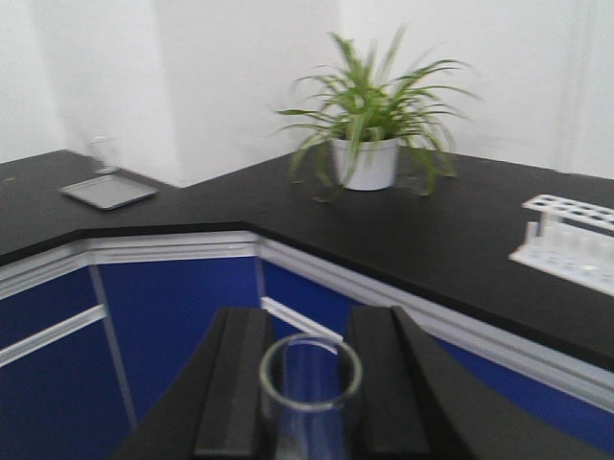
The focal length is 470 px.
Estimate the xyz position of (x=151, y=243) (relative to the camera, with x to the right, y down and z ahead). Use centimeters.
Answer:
(-34.4, 6.7, 105.3)

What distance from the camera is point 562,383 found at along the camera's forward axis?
2.179ft

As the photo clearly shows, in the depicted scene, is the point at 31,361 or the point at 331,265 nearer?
the point at 331,265

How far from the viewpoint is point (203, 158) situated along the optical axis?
126.3cm

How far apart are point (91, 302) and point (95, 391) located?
24.1cm

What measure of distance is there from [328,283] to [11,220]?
73.4 centimetres

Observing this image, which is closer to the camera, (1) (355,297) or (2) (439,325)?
(2) (439,325)

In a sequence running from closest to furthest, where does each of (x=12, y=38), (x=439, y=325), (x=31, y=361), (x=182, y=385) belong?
1. (x=182, y=385)
2. (x=439, y=325)
3. (x=31, y=361)
4. (x=12, y=38)

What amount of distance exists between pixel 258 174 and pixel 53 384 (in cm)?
70.5

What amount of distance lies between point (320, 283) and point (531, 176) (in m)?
0.629

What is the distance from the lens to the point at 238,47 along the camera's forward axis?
4.150 feet

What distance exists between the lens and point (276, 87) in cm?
140.3

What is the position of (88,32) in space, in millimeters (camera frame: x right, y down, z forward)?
(-576, -482, 1264)

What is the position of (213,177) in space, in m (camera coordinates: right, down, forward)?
(-0.255, -0.099, 1.301)

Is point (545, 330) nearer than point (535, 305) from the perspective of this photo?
Yes

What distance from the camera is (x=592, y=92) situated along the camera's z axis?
1137 millimetres

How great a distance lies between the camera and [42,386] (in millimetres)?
1068

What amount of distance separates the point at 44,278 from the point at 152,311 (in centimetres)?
24.2

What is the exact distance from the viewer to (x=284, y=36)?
138.2cm

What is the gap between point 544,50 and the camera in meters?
1.176

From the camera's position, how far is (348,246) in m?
0.885

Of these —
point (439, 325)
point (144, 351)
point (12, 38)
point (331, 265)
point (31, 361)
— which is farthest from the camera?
point (12, 38)

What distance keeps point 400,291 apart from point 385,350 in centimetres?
71.6
